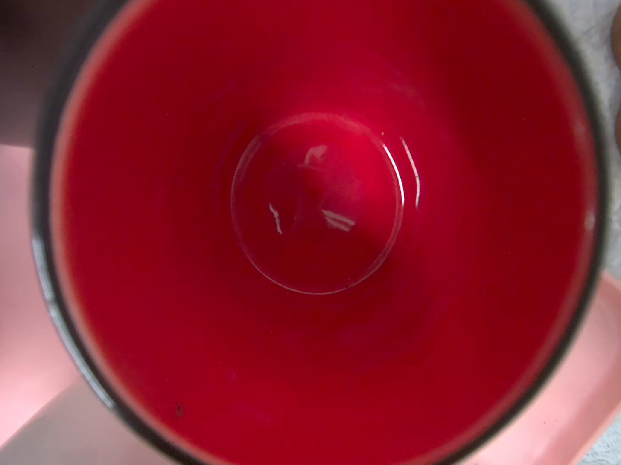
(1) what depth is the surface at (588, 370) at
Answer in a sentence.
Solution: The surface at (588, 370) appears at a camera distance of 0.142 m.
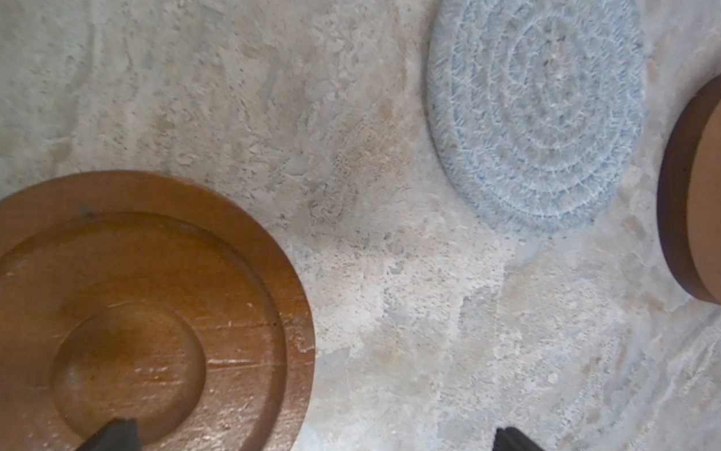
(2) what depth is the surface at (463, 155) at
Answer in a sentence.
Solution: The surface at (463, 155) appears at a camera distance of 0.143 m.
